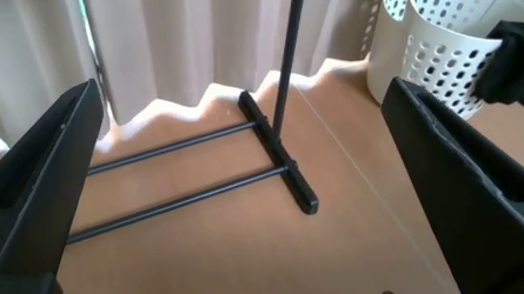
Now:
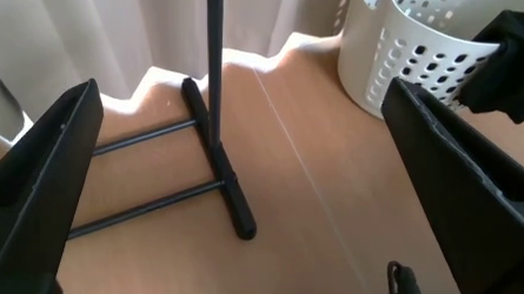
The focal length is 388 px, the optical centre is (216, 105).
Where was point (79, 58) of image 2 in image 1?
[162, 68]
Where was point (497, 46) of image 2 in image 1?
[500, 42]
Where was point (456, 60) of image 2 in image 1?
[470, 56]
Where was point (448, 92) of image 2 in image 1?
[465, 87]
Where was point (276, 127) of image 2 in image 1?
[321, 129]
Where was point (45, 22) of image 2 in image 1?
[144, 35]
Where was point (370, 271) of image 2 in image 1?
[419, 236]
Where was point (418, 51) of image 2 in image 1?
[439, 50]
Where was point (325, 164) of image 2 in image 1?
[367, 156]
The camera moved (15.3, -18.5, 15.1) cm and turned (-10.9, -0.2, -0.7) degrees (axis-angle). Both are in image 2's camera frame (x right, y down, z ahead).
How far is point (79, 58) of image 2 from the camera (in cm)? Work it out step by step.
In image 1: (162, 68)
Lens distortion: small
With the camera's turn undone = (162, 68) rotated by (10.9, 0.2, 0.7) degrees = (162, -9)
Disparity in x = 162 − 79 = 83 px
Pixels from centre = 162 − 216 = -54 px
Depth = (focal length × move right − pixels from centre × move ahead) ÷ disparity = (388 × 15.3 − (-54) × 15.1) ÷ 83 = (5936.4 − (-815.4)) ÷ 83 = 6751.8 ÷ 83 = 81.3 cm
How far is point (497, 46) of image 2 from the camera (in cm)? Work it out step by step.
In image 1: (500, 42)
Lens distortion: small
With the camera's turn undone = (500, 42) rotated by (10.9, 0.2, 0.7) degrees = (518, -34)
Disparity in y = -34 − 46 = -80 px
Pixels from centre = -34 − 105 = -139 px
Depth = (focal length × move down − pixels from centre × move ahead) ÷ disparity = (388 × (-18.5) − (-139) × 15.1) ÷ (-80) = (-7178 − (-2098.9)) ÷ (-80) = -5079.1 ÷ (-80) = 63.5 cm
